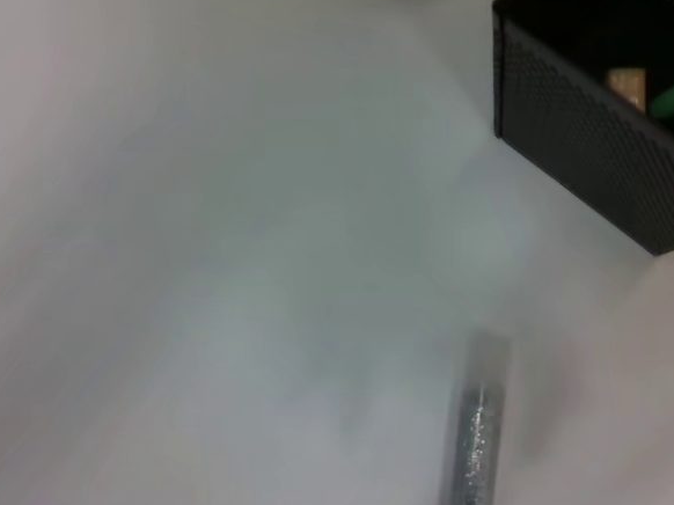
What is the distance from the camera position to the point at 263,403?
10.22 inches

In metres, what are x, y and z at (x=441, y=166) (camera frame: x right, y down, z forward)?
(0.038, -0.032, 0.256)

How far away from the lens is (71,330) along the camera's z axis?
11.00 inches

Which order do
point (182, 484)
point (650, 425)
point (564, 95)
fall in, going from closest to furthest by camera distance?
point (564, 95)
point (650, 425)
point (182, 484)

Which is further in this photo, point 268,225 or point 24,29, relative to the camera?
point 24,29

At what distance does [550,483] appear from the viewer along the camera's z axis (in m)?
0.24

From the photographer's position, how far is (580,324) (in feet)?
0.79

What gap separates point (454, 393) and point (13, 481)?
0.17 meters

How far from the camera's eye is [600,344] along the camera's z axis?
23.7cm

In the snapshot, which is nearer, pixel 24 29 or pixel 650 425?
pixel 650 425

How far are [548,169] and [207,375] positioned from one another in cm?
14.4

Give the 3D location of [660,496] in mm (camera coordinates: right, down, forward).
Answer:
(105, 79, 228)

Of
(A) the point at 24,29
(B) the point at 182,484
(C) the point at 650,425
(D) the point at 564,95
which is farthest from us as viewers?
(A) the point at 24,29

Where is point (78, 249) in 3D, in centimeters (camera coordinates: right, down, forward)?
(-10.3, -0.1, 28.3)

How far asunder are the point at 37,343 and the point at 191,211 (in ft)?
0.27

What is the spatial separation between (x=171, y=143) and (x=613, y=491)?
20.4 centimetres

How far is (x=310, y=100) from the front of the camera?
10.60 inches

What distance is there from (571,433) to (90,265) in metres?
0.19

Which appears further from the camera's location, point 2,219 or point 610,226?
point 2,219

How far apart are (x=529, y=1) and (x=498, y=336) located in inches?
5.05

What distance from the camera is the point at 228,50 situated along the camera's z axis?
0.28 metres

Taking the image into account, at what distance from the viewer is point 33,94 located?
29.6 cm

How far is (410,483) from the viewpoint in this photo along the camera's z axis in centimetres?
24.5
